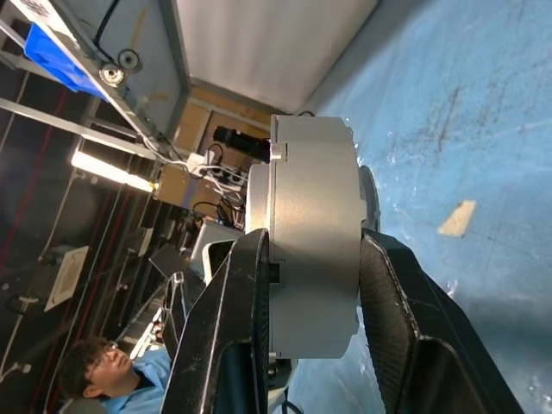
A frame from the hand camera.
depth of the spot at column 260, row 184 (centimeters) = 11
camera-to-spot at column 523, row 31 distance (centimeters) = 22
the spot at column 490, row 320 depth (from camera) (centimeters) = 16
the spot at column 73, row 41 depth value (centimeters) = 44
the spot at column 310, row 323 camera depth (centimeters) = 10
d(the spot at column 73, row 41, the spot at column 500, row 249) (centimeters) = 52
